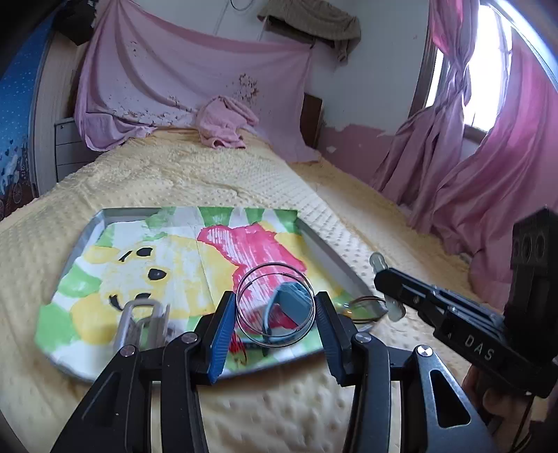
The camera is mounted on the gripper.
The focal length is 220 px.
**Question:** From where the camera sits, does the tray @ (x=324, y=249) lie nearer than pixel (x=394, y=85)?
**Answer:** Yes.

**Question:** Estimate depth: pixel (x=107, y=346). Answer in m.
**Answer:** 0.127 metres.

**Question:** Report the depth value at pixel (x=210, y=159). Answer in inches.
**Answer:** 27.6 inches.

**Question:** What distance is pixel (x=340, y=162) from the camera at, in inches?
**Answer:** 57.0 inches.

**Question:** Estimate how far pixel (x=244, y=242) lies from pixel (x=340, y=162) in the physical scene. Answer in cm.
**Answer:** 136.5 centimetres.

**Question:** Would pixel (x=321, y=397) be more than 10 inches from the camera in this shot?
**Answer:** No.

